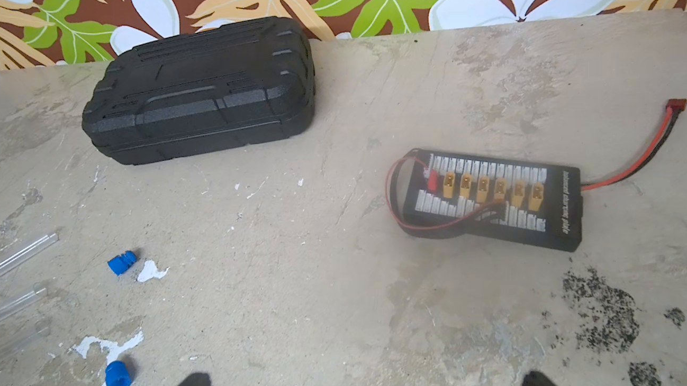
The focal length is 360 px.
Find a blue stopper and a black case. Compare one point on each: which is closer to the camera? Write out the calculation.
Blue stopper: pixel (116, 373), depth ≈ 28.2 cm
Black case: pixel (218, 89), depth ≈ 36.4 cm
Compare the depths: 28.2 < 36.4
Answer: blue stopper
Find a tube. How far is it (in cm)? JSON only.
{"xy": [45, 241], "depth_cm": 38.6}
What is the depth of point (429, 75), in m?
0.420
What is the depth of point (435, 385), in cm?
25.0
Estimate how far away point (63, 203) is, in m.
0.415
